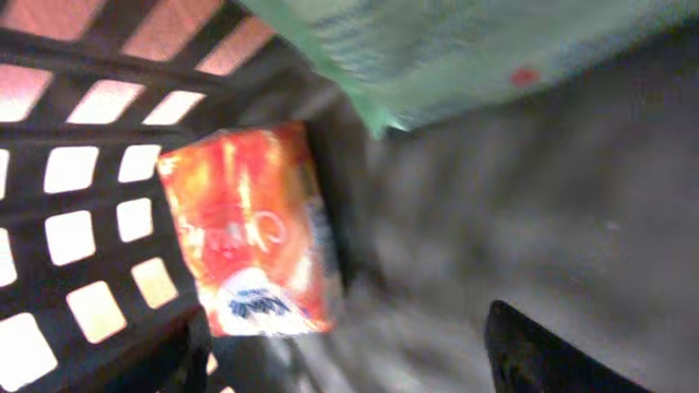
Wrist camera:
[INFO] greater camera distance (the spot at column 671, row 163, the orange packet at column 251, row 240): orange packet at column 251, row 240
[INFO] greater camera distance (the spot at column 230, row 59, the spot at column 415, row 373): spot at column 415, row 373
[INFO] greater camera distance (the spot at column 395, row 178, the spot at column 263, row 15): spot at column 395, row 178
